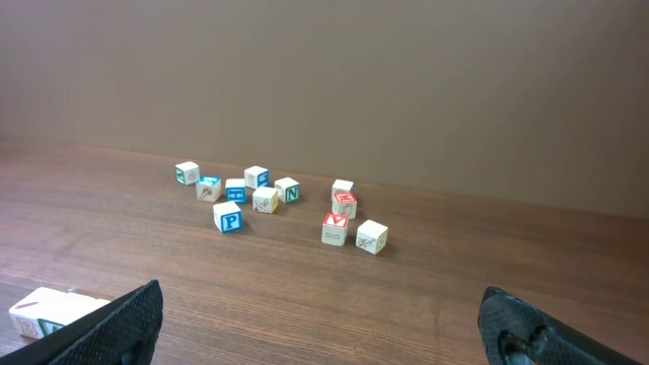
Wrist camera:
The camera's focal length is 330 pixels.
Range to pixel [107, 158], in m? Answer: about 0.667 m
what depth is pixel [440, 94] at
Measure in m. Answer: about 0.541 m
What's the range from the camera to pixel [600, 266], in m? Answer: about 0.428 m
